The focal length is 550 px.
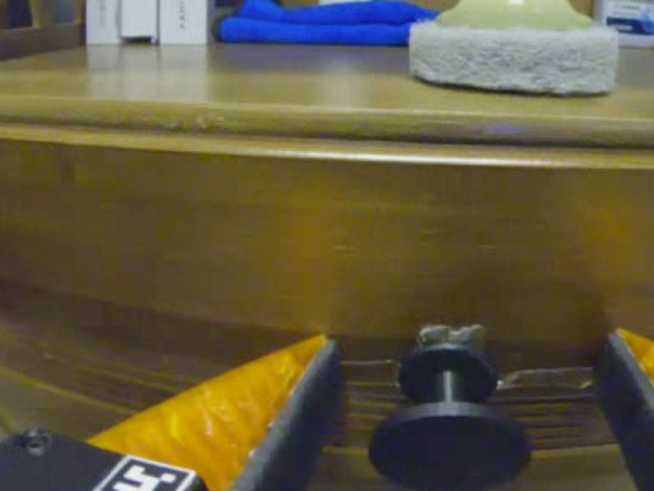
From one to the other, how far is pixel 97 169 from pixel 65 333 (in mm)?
79

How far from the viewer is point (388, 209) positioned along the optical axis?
5.18 inches

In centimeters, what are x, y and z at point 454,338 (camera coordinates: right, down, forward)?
(3.3, 3.0, 14.3)

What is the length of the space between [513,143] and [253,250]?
7.4 cm

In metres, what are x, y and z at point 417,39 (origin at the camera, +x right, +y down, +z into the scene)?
(0.028, -0.076, 0.164)

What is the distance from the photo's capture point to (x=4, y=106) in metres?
0.15

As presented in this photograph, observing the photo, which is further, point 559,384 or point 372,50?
point 372,50

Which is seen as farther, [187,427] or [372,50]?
[372,50]

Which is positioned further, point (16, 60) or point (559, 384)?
point (16, 60)

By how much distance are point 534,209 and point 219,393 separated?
0.09 m

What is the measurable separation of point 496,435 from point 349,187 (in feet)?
0.24

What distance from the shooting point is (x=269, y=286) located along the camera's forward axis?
0.15 metres

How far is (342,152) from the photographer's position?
129mm

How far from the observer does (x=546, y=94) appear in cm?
15.0

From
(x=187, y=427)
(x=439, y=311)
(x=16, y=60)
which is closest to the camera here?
(x=187, y=427)

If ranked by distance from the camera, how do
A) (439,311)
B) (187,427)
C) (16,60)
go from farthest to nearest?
(16,60)
(439,311)
(187,427)

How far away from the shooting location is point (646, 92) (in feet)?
0.52

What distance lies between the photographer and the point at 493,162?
0.12m

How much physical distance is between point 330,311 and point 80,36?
0.32 m

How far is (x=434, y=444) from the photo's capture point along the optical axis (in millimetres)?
114

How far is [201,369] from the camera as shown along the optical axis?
172 mm

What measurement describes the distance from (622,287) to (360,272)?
0.07 meters

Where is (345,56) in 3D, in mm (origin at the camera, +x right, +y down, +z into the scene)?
(7, -102, 248)
